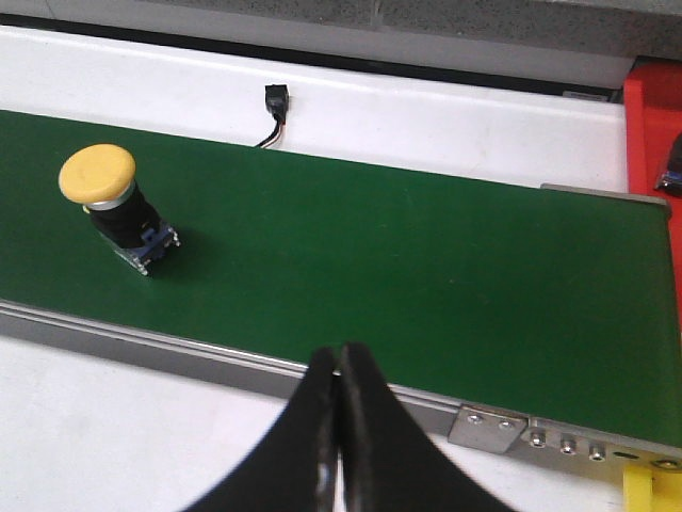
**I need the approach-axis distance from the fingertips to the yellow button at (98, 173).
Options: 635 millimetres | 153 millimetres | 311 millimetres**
153 millimetres

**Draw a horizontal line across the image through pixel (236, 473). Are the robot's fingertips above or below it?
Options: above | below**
above

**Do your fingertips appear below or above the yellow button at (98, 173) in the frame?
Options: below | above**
below

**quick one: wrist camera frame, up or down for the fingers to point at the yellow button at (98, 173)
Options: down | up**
up

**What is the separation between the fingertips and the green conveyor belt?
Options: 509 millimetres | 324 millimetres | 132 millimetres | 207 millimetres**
207 millimetres

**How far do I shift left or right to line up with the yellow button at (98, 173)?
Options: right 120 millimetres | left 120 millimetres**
left 120 millimetres

